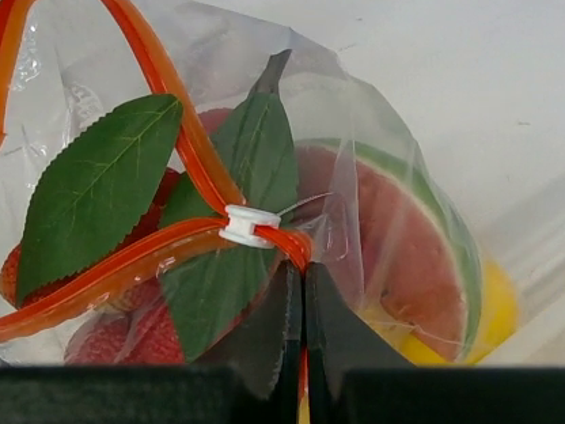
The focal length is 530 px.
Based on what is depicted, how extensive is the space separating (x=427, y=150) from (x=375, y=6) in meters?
0.14

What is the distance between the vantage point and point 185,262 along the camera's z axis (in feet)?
0.53

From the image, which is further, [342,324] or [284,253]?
[284,253]

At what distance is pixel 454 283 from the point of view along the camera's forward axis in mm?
230

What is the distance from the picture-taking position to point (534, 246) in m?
0.37

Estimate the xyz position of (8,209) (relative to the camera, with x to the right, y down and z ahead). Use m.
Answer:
(-0.199, -0.001, 0.396)

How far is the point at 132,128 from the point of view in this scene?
158mm

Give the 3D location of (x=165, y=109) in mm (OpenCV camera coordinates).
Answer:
(-34, -30, 158)

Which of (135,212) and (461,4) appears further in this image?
(461,4)

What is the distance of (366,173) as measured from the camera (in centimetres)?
21.7

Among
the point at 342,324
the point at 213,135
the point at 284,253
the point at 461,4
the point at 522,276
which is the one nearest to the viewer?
the point at 342,324

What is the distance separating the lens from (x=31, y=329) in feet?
0.56

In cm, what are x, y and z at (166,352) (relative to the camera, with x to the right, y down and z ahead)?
(-3.8, 4.6, 17.5)

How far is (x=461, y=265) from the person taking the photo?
9.20 inches

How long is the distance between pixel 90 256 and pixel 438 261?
140mm

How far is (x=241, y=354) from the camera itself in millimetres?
85

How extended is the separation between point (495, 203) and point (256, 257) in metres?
0.28

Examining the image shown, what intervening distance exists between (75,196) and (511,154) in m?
0.33

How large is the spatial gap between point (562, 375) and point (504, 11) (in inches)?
19.02

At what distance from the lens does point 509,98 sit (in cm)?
41.3

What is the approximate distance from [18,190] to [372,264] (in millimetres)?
297

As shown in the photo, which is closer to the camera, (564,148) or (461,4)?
(564,148)

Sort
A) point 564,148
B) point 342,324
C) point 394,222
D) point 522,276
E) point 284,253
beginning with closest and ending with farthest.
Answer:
point 342,324
point 284,253
point 394,222
point 522,276
point 564,148
